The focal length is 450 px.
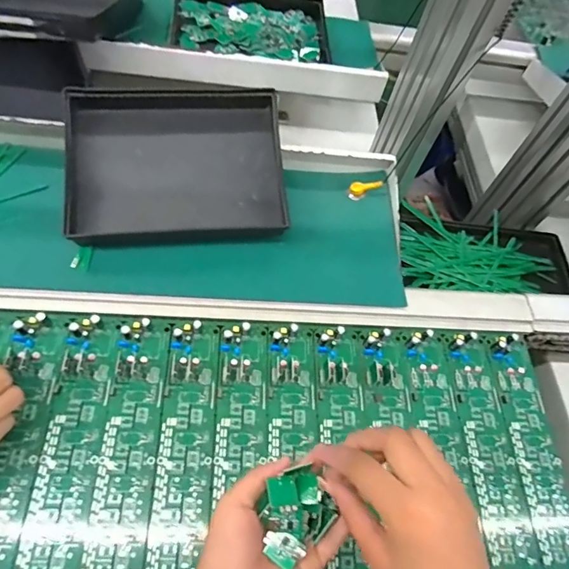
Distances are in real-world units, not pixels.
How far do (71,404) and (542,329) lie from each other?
497 mm

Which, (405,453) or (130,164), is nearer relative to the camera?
(405,453)

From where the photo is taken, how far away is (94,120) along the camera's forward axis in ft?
1.63

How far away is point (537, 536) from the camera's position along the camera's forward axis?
0.40m

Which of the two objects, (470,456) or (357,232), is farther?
(357,232)

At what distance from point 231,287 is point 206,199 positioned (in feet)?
0.35

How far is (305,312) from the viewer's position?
1.577 ft

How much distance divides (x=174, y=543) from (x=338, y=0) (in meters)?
1.10

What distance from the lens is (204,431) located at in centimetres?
40.8

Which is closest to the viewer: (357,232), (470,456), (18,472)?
(18,472)

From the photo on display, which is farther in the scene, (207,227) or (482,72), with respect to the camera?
(482,72)

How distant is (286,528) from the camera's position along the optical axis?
31.4cm

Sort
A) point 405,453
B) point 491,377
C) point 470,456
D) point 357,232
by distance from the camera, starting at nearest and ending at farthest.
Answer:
point 405,453
point 470,456
point 491,377
point 357,232

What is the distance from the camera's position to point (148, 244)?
0.49 m

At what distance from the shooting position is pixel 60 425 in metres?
0.39

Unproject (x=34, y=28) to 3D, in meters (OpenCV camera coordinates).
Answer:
(-0.260, -0.266, 0.468)

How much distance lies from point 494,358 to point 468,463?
11.8 centimetres

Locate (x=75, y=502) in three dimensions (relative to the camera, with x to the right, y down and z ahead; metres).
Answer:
(-0.170, 0.178, 0.366)

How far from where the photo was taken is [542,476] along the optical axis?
1.406 feet

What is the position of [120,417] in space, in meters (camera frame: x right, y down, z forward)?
(-0.147, 0.120, 0.405)

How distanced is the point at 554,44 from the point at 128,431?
96.2cm

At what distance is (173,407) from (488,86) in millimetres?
838

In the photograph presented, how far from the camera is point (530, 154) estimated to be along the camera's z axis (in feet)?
2.31
